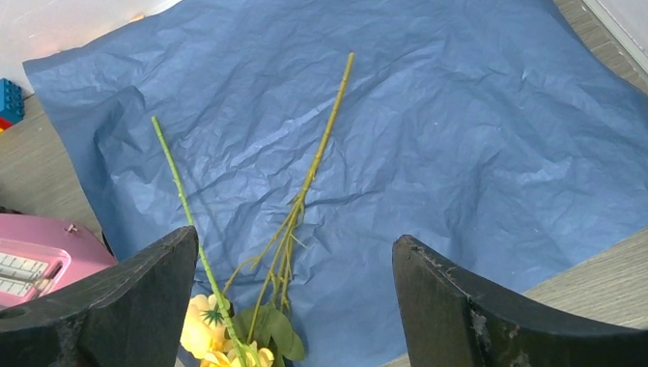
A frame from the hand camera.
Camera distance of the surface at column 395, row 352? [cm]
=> 33.8 cm
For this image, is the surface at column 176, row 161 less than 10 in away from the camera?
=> no
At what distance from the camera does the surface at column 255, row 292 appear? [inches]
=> 15.7 in
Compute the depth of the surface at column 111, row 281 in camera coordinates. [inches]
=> 3.7 in
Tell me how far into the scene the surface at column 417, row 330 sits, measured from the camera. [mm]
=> 121 mm
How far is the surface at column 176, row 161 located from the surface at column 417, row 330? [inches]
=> 16.2 in
